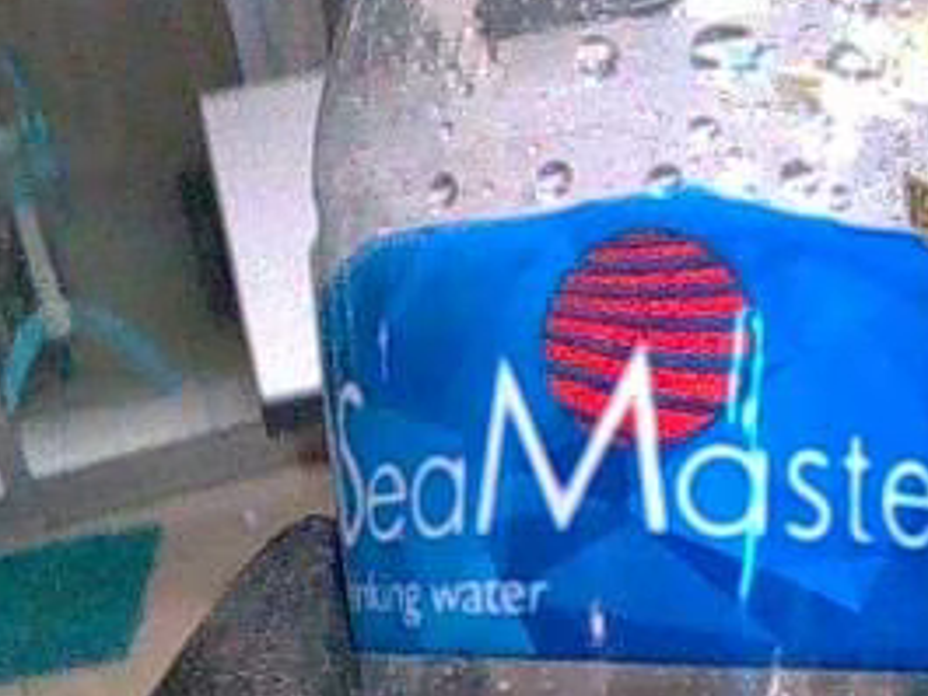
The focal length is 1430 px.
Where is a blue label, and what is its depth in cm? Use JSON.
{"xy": [677, 428], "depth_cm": 7.6}
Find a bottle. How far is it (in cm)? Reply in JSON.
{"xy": [670, 138], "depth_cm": 8.0}
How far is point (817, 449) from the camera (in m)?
0.076
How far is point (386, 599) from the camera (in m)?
0.086
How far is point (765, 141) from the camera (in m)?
0.079
